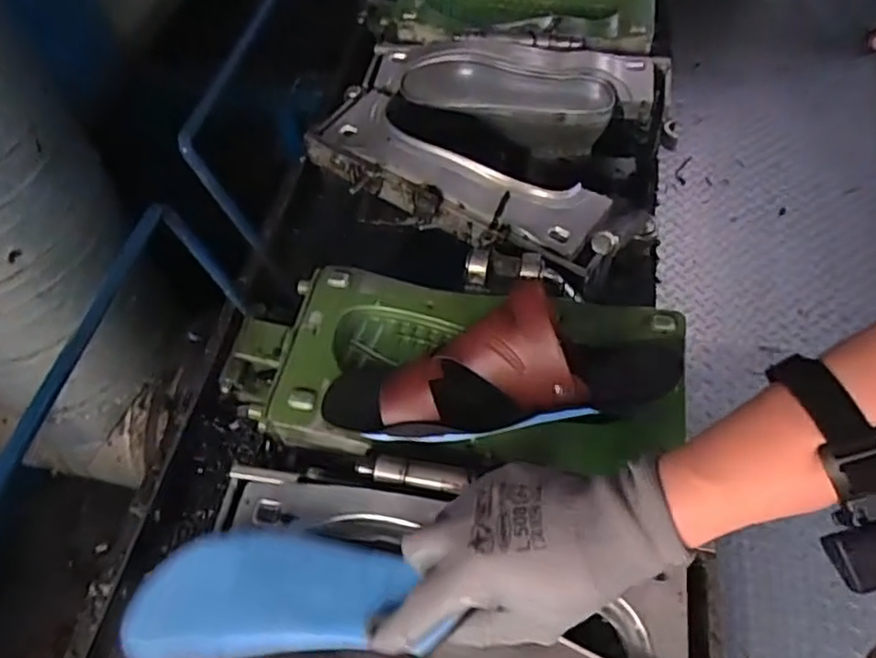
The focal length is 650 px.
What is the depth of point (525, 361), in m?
0.487
